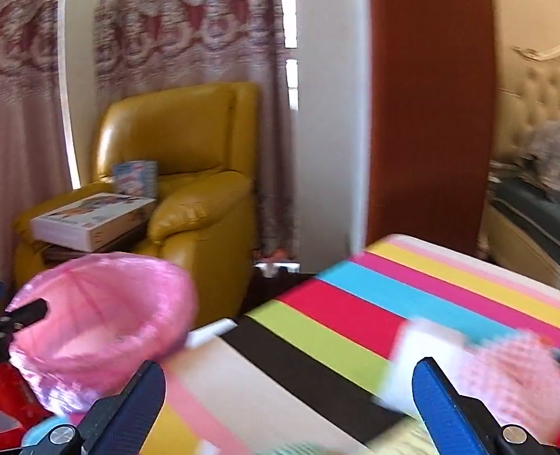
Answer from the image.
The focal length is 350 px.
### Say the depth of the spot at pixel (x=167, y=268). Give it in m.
I'd estimate 0.415 metres.

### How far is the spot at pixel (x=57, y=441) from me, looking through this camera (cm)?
The spot at pixel (x=57, y=441) sits about 5.7 centimetres away.

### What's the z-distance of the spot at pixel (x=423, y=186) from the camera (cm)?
Estimated at 65.9 centimetres.

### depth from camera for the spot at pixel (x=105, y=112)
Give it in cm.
The depth is 157.5 centimetres.

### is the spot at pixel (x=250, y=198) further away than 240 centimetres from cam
no

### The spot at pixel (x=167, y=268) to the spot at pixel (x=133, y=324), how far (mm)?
They're about 140 millimetres apart.

